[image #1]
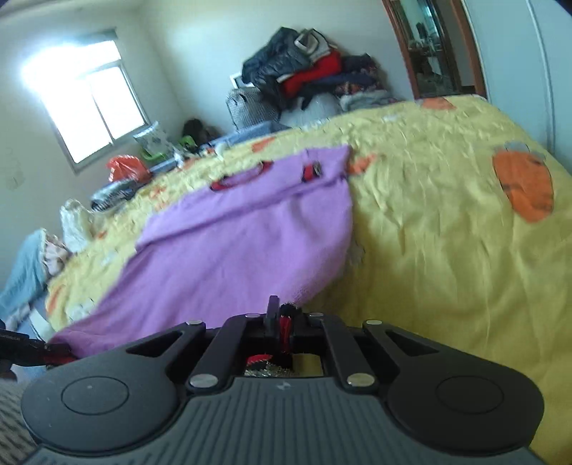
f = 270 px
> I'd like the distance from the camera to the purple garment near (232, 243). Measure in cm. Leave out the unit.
36.5
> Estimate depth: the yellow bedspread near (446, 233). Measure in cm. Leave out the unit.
21.9
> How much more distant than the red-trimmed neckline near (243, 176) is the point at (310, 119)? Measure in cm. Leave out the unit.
136.9
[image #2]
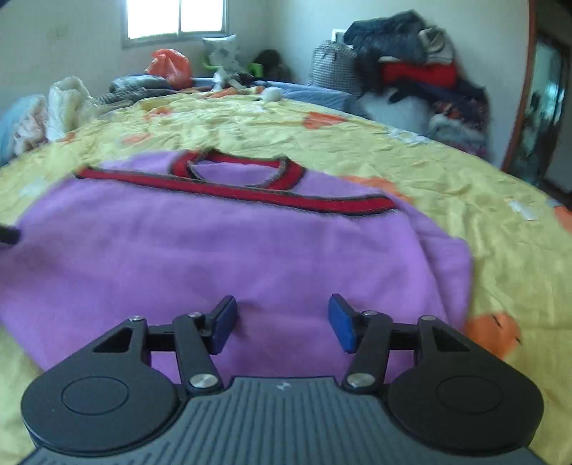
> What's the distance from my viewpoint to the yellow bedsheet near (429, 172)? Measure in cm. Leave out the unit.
36.0
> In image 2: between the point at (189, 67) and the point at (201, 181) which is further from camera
point at (189, 67)
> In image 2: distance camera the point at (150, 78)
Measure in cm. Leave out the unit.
103.8
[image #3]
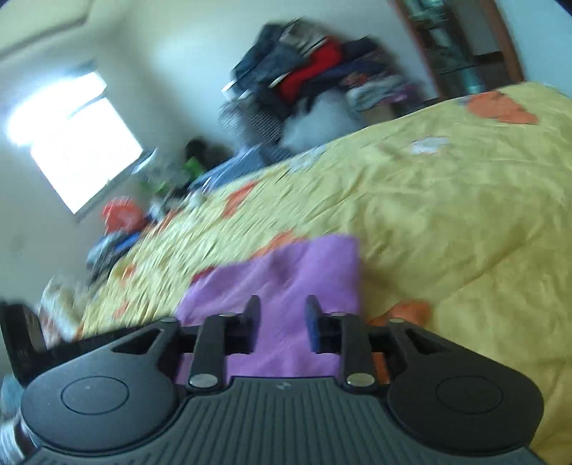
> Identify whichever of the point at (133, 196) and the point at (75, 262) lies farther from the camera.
point at (133, 196)
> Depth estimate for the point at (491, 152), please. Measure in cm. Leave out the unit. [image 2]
154.7
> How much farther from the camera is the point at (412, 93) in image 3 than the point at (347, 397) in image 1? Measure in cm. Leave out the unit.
150.3
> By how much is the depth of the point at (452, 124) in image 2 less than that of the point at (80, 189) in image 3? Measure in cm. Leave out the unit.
50.7
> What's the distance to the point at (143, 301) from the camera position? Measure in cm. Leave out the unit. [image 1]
33.9
